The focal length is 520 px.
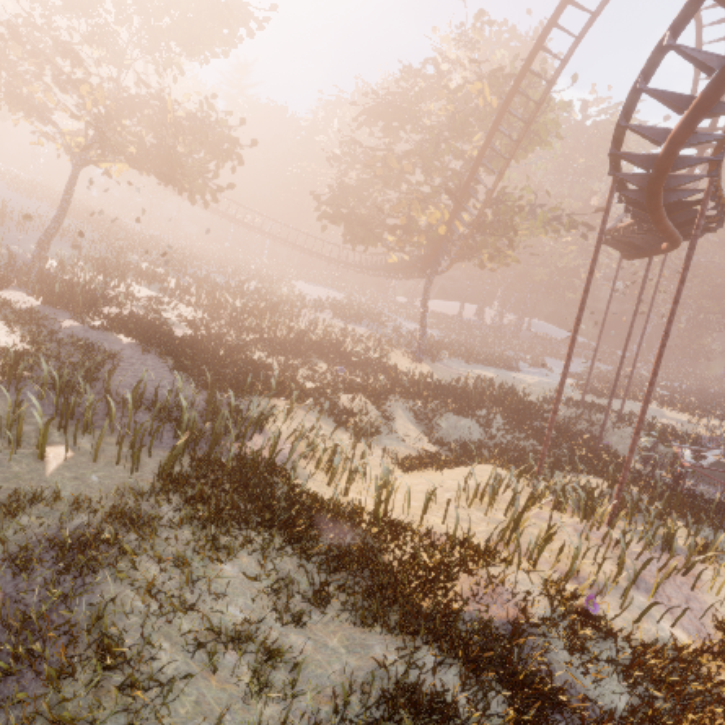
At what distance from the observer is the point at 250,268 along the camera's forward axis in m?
53.3

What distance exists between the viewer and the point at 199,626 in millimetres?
6354

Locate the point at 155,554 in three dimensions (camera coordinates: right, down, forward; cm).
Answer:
(-302, 279, 711)

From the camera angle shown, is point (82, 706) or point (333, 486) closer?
point (82, 706)

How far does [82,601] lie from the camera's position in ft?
19.5

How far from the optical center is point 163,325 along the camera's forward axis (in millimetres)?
21701

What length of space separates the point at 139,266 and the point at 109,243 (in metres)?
6.10

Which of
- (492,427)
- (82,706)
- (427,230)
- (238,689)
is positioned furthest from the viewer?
(427,230)

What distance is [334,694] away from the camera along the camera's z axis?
5.90 metres

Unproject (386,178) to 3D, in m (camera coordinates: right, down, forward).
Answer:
(1.29, -11.40, 33.70)

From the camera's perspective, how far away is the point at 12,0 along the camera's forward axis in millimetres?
47766

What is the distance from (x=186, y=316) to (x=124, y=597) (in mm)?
21164

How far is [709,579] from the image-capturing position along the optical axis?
12.7m

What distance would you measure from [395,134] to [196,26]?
15.1 m

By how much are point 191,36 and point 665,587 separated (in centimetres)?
2636

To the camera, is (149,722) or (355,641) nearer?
(149,722)

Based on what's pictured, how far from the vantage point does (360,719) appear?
5.91 meters

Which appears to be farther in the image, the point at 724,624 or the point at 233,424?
the point at 233,424

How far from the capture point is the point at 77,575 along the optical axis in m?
6.38

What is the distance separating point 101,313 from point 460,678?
18537 millimetres

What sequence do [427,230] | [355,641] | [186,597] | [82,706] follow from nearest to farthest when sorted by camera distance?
[82,706]
[186,597]
[355,641]
[427,230]

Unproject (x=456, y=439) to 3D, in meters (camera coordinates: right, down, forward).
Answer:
(3.87, 3.31, 22.56)

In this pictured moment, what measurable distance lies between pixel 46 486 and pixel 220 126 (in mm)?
20958
